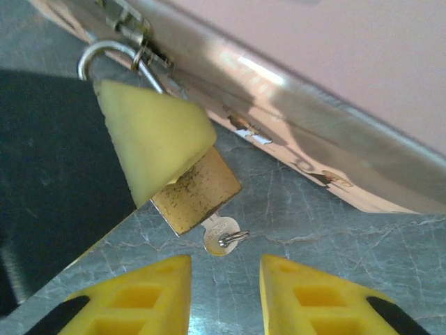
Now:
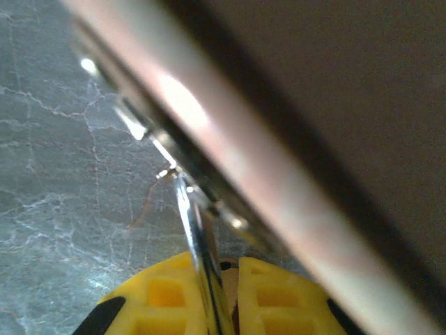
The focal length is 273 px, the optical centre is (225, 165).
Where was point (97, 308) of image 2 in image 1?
on the gripper
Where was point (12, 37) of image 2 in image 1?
[54, 49]
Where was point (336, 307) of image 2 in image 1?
on the gripper
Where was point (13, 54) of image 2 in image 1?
[56, 57]
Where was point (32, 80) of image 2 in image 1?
[66, 65]
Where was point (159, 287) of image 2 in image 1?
on the gripper
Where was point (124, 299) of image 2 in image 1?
on the gripper
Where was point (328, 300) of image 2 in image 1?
on the gripper
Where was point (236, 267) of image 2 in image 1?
on the gripper
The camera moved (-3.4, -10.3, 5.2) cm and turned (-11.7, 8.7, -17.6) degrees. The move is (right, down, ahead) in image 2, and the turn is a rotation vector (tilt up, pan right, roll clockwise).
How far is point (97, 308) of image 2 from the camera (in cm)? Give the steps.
Match in image 1: it moves with the camera, so can't triangulate
Estimated depth ≈ 5.9 cm
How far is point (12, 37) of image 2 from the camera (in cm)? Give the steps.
Match in image 1: (54, 49)
Lens distortion: small
With the camera's turn undone = (54, 49) rotated by (11.7, -8.7, 17.6) degrees = (25, -113)
Parallax in y = -113 - 37 = -150 px
Pixels from centre = -113 - 165 = -278 px
Depth = (focal length * move down - pixels from centre * move ahead) / parallax = (273 * (-10.3) - (-278) * 5.2) / (-150) = (-2811.9 - (-1445.6)) / (-150) = -1366.3 / (-150) = 9.1 cm
